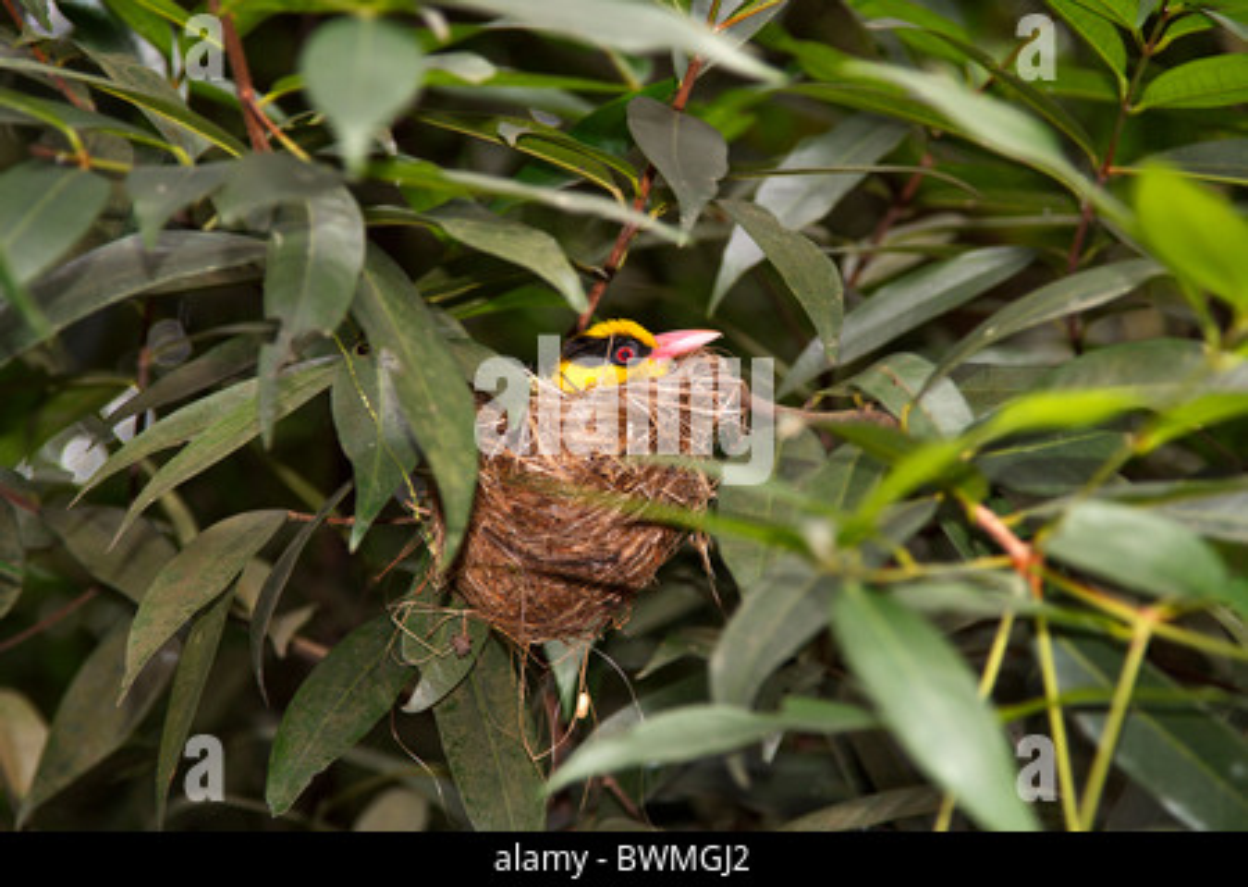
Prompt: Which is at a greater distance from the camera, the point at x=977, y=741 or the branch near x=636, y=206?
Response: the branch near x=636, y=206

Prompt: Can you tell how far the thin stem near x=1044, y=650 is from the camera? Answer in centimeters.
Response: 54.6 centimetres

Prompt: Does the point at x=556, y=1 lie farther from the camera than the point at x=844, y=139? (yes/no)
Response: no

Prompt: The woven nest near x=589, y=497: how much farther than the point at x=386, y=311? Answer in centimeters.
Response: 12.2 centimetres

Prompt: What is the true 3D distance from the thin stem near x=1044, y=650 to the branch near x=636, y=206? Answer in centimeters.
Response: 27.4 centimetres

